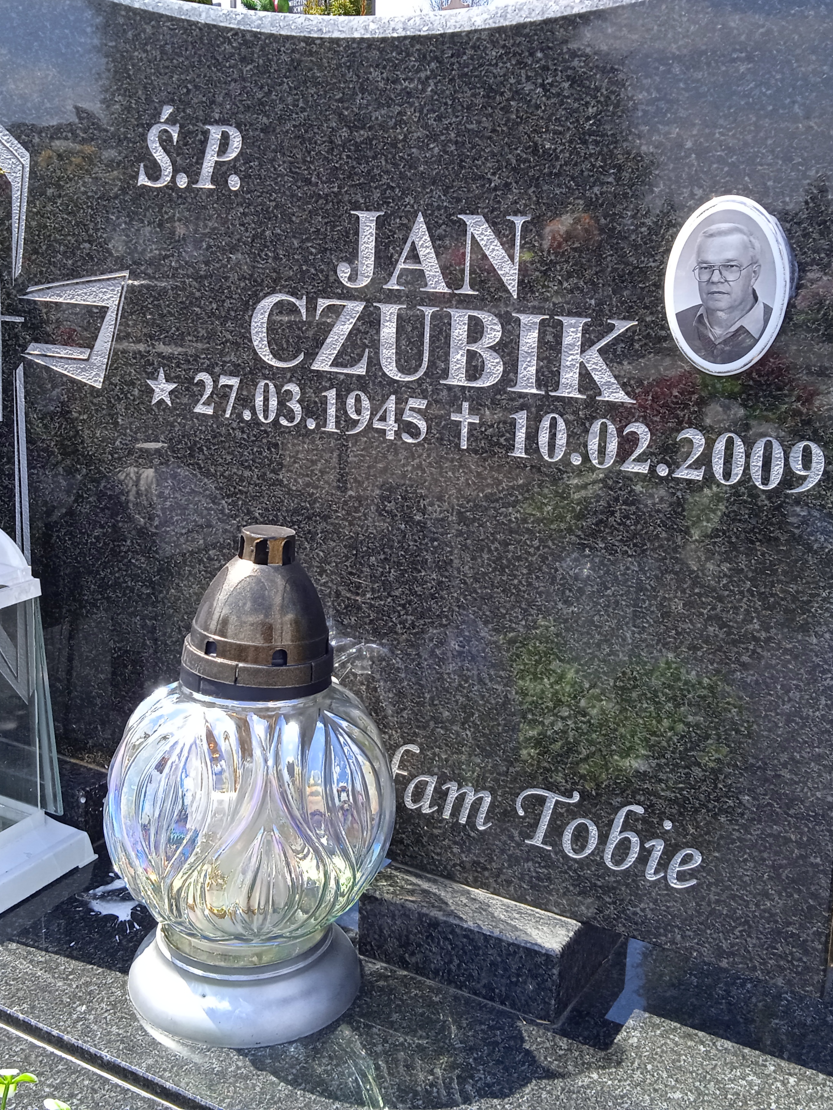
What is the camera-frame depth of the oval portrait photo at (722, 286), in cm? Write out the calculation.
Edge pixels: (729, 195), (729, 375)
Real span across the view ≈ 11.7 cm
Span in the image = 375 - 195 = 180 px
Focal length ≈ 1300 px
Depth = focal length * real span / span in the image = 1300 * 11.7 / 180 = 84.5 cm
